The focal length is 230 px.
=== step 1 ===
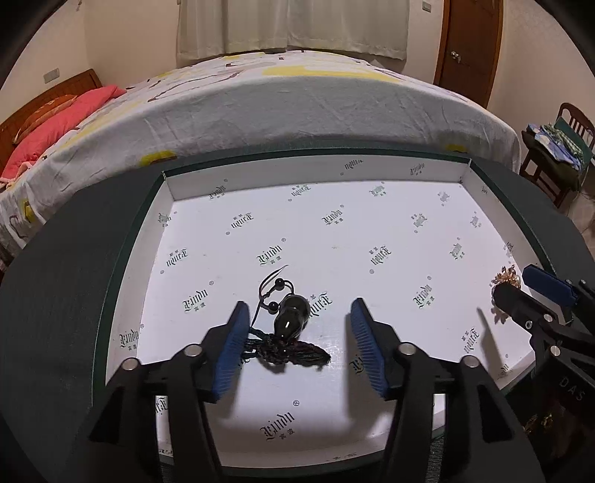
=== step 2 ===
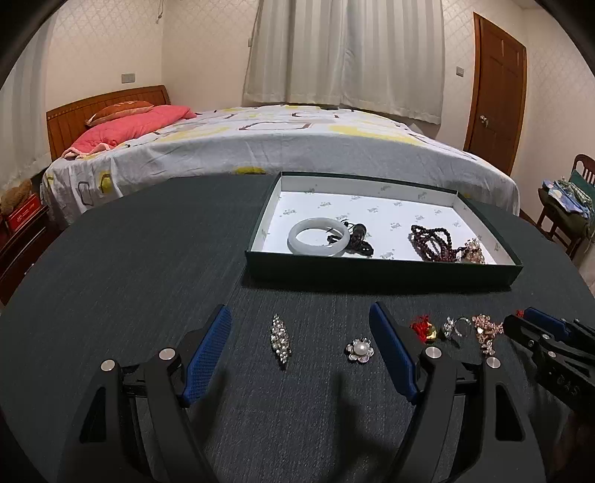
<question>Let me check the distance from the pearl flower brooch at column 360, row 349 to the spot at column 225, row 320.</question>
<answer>10.2 centimeters</answer>
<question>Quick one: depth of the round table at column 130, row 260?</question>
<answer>23.3 centimeters</answer>
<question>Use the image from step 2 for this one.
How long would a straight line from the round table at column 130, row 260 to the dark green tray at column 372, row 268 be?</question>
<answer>28.3 centimeters</answer>
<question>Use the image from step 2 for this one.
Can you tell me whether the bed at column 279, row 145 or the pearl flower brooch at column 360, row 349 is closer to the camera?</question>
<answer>The pearl flower brooch</answer>
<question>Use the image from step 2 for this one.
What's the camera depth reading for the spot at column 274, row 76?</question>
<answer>144.7 centimeters</answer>
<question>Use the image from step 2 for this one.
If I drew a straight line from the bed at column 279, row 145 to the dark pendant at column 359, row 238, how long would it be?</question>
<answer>36.9 centimeters</answer>
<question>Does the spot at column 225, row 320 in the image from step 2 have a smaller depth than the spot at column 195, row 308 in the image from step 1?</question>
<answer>Yes</answer>
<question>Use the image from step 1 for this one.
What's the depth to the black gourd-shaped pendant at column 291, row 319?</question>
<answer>11.3 centimeters</answer>
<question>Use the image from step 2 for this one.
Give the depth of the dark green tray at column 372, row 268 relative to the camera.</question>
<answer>19.2 centimeters</answer>
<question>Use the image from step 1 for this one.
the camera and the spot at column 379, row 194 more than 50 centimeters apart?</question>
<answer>No</answer>
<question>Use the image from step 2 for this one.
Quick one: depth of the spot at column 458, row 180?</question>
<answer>48.6 centimeters</answer>
